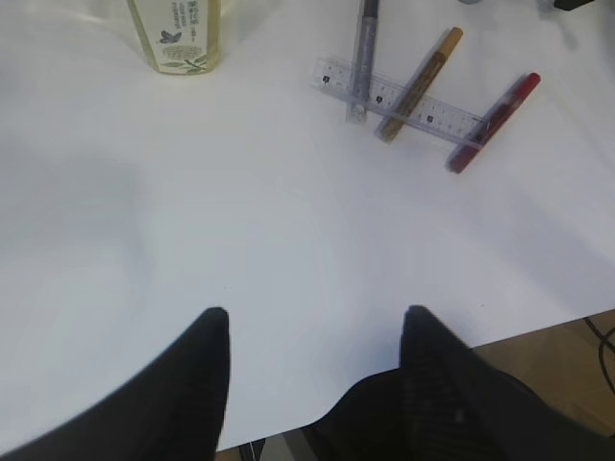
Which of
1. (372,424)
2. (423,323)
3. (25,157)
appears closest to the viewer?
(423,323)

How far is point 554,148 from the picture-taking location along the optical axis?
46.2cm

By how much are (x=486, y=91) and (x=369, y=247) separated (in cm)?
19.0

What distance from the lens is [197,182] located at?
395 mm

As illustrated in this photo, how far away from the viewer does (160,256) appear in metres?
0.384

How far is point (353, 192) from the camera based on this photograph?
0.419m

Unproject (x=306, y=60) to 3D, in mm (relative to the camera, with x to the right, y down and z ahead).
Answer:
(-2, -138, 423)

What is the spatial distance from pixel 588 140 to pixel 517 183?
9.1cm

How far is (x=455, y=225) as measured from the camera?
0.435m

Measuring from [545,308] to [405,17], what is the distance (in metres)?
0.301

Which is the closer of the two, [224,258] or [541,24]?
[224,258]

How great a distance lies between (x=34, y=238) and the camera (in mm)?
368

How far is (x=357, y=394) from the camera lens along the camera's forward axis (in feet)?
1.340

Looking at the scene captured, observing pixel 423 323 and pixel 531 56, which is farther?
pixel 531 56

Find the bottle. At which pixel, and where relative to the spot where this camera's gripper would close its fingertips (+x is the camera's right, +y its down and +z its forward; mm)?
(178,34), offset (-91, -156, 205)

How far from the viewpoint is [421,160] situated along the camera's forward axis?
43.4 centimetres

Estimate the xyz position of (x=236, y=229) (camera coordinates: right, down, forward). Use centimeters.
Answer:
(-6.0, 1.2, 39.7)

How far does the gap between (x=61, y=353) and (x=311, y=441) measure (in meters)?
0.566
